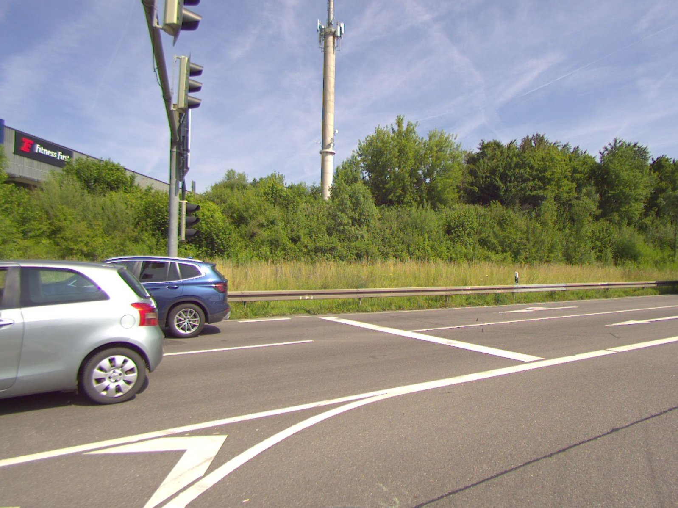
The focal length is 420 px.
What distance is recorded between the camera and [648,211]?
170ft

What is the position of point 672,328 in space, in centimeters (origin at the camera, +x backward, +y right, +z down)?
(-991, 809, 173)

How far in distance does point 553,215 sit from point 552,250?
7025mm

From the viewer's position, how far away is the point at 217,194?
34.1 m

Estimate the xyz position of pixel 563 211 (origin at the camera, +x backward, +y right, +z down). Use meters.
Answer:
(-46.33, 25.32, -4.66)

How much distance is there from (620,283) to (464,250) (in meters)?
13.7

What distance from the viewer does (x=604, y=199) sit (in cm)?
4890

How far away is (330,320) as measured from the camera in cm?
1132

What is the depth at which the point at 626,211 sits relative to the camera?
46417 millimetres

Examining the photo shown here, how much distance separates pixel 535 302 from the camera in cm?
1690

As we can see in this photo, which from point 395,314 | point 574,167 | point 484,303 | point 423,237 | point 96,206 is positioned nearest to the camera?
point 395,314

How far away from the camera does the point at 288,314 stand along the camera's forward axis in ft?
41.3

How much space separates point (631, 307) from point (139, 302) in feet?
55.5

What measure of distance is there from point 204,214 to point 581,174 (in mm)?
47510

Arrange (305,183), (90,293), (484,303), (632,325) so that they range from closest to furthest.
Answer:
(90,293)
(632,325)
(484,303)
(305,183)

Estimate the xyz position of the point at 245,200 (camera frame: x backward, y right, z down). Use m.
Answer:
(-32.27, -7.20, -3.93)

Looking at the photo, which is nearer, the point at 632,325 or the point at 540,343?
the point at 540,343

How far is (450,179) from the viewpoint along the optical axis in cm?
4209

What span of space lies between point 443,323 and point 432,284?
9252 mm

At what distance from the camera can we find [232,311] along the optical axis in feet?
30.4

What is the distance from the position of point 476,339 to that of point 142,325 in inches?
247

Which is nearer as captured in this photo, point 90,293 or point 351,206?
point 90,293

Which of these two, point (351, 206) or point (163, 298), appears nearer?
point (163, 298)
